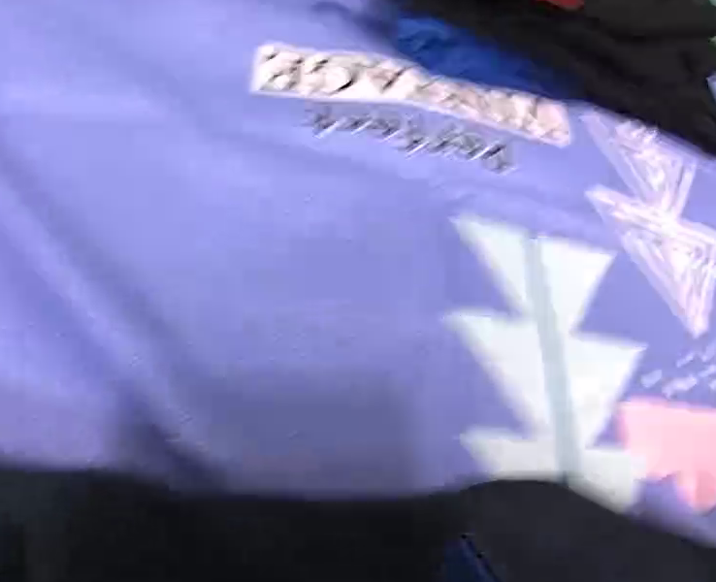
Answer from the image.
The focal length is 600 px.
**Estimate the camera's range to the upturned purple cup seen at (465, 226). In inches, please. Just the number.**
upturned purple cup not visible

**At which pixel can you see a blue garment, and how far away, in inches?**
(455, 47), 12.3 inches

